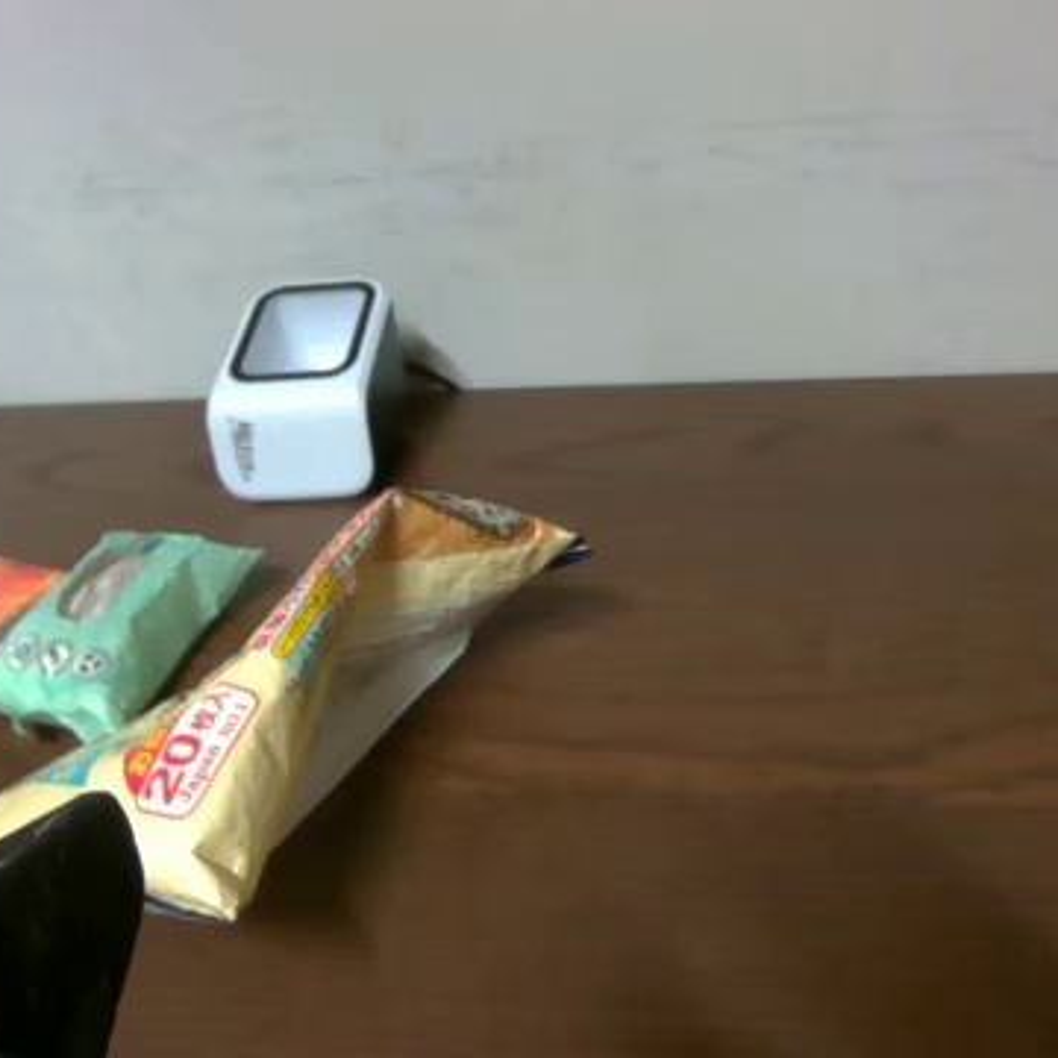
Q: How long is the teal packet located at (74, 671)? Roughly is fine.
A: 4 inches
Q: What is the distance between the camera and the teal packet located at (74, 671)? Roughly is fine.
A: 14 inches
